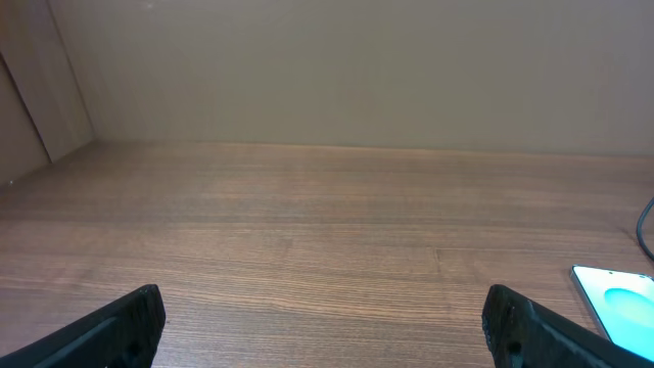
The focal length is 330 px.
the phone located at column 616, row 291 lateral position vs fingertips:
Right: 10.7 inches.
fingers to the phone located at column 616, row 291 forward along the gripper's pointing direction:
6.4 inches.
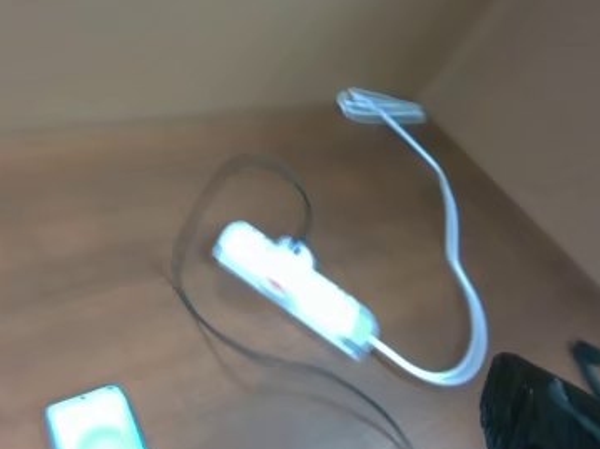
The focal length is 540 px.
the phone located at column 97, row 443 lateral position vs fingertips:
Left: 4.3 inches.
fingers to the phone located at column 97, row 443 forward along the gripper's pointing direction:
9.7 inches.
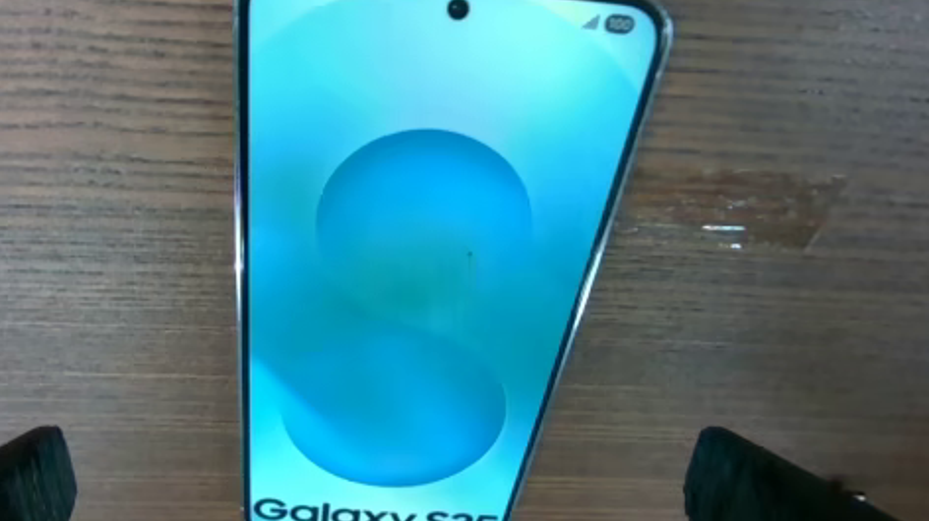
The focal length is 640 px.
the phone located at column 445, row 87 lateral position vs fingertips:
Right: 0.4 inches.
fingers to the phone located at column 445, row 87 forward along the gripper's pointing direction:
1.5 inches.
